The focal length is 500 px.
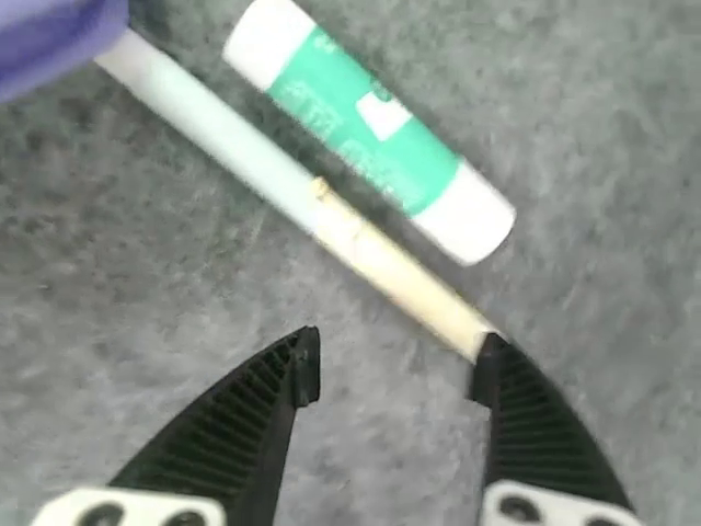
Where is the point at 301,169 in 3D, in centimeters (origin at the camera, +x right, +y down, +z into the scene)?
(-1.2, -2.5, 13.9)

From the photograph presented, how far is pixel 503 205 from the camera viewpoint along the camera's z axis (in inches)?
5.36

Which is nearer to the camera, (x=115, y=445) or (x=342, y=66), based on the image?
(x=342, y=66)

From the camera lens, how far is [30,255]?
0.154 meters

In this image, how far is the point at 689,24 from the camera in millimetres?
137

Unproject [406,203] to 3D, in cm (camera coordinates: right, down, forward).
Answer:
(1.7, -1.5, 13.3)

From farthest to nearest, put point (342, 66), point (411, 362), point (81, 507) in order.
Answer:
point (411, 362)
point (342, 66)
point (81, 507)

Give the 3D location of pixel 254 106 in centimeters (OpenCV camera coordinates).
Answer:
(-2.6, -4.3, 14.1)

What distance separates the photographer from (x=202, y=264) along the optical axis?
0.157 m

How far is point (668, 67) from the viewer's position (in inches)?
5.56

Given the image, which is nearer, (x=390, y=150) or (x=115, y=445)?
(x=390, y=150)

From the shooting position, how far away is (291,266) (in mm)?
159

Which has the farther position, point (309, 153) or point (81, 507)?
point (309, 153)

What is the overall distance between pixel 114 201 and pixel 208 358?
0.060m

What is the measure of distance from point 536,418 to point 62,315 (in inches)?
5.69

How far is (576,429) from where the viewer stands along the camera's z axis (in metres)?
0.093

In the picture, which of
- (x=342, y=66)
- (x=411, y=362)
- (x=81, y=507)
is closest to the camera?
(x=81, y=507)

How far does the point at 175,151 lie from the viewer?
0.144 m

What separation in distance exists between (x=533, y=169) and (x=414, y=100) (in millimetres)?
42

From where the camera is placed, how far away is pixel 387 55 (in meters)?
0.137

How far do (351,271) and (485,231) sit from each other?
0.151 feet

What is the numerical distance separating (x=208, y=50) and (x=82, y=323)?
96 mm

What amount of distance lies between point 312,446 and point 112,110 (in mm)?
132
